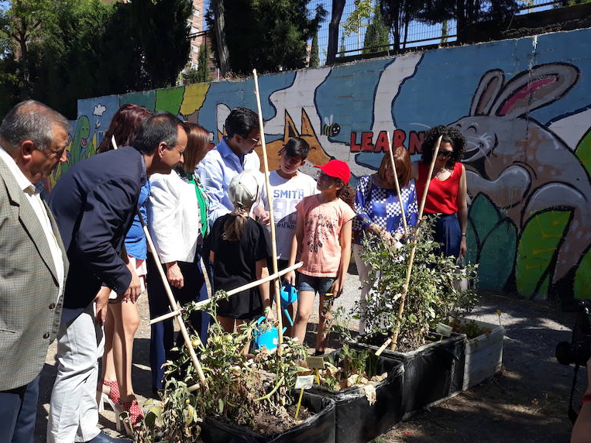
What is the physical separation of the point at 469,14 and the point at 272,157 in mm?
6747

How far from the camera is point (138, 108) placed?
11.2 ft

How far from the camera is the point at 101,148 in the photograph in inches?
137

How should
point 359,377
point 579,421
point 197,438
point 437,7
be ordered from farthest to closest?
1. point 437,7
2. point 359,377
3. point 197,438
4. point 579,421

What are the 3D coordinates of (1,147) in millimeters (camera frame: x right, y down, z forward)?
(-1111, -279, 2052)

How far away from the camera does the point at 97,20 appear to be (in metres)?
21.6

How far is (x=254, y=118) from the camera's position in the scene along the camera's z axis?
4.29 metres

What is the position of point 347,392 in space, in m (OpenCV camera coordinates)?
(0.29, 0.95, 3.08)

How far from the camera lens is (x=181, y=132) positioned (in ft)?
9.71

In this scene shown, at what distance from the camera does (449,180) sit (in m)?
4.79

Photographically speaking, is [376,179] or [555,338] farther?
[555,338]

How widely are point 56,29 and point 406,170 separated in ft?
72.4

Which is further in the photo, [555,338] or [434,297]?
[555,338]

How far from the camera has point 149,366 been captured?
15.2 feet

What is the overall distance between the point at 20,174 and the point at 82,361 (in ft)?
3.82

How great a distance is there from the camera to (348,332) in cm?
362

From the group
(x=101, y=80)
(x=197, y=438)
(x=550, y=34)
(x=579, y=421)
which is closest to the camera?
(x=579, y=421)

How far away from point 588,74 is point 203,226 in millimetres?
4873

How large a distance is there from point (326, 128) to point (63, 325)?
6882 mm

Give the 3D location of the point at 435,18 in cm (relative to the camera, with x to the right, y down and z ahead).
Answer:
(337, -489, 1331)

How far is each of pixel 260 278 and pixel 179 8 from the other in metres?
16.9

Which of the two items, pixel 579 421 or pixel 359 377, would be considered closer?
pixel 579 421

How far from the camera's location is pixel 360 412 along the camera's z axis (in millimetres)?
3117
